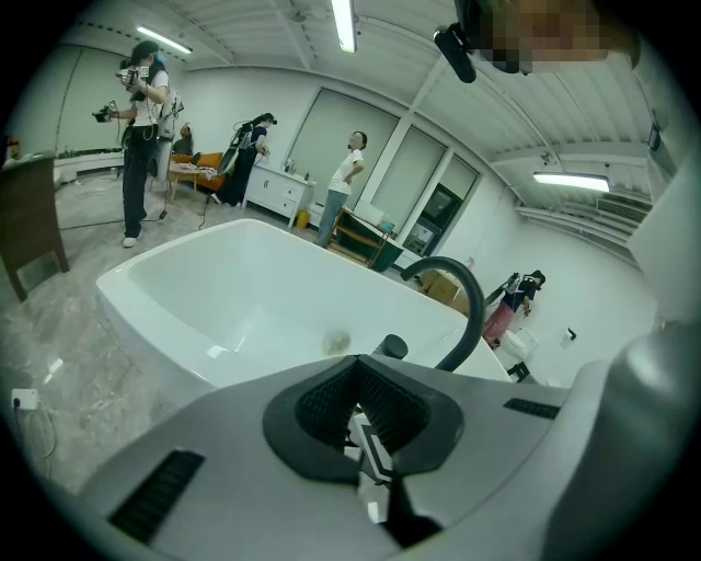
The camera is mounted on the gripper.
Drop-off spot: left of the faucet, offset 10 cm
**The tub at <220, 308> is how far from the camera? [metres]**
About 0.59 m

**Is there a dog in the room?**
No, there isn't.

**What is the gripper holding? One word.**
Nothing

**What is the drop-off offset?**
The drop-off offset is 10 cm.

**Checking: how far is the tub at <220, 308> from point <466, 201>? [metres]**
About 3.88 m

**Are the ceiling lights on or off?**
The ceiling lights are on.

